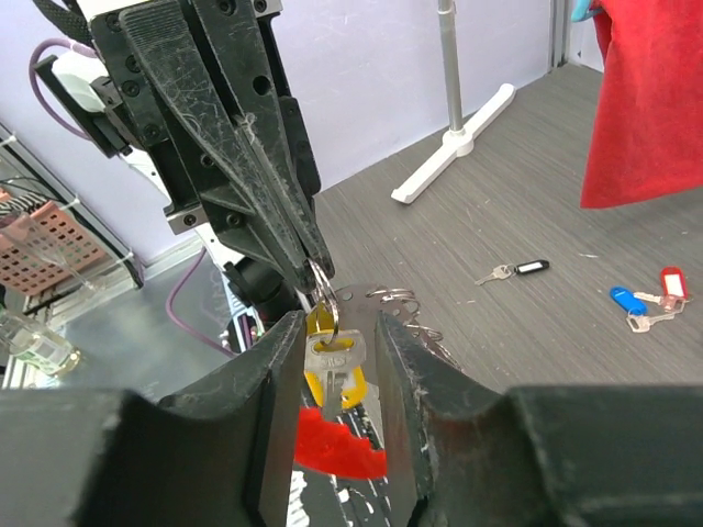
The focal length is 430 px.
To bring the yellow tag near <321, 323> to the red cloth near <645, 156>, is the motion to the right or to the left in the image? Right.
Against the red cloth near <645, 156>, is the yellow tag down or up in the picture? Down.
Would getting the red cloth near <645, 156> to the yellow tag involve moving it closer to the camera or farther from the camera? Closer.
